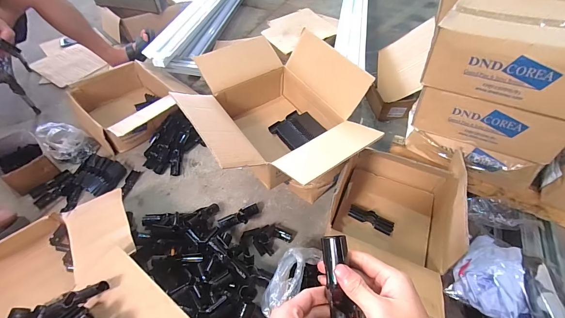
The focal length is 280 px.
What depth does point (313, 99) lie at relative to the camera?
89.4 centimetres

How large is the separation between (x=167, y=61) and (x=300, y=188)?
76.6cm

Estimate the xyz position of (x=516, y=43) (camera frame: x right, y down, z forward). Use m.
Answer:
(0.436, -0.215, 0.526)

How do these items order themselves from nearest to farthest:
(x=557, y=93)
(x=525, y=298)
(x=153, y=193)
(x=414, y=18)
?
(x=557, y=93) < (x=525, y=298) < (x=153, y=193) < (x=414, y=18)

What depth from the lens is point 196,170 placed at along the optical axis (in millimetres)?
1016

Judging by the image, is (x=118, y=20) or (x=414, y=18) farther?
(x=414, y=18)

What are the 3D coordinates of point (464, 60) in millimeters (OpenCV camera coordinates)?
(380, -205, 588)

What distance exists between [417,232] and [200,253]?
0.618m

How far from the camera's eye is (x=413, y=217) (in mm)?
861

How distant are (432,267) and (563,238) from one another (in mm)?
389

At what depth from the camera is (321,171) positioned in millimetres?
640

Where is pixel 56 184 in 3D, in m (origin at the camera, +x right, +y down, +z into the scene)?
(-0.764, 0.088, 0.953)

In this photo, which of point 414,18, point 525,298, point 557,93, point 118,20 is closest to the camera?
point 557,93

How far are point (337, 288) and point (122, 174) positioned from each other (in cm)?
91.4

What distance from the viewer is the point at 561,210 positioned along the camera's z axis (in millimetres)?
754

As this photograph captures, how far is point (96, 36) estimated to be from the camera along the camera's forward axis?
117.6 centimetres

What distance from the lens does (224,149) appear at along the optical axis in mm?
657

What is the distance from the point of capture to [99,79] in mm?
1146

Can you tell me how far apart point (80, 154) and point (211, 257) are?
67.7 centimetres

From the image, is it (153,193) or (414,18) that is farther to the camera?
(414,18)

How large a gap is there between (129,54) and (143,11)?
15.31 inches

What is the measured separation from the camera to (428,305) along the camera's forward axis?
22.57 inches

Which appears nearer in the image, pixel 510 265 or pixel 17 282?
pixel 510 265
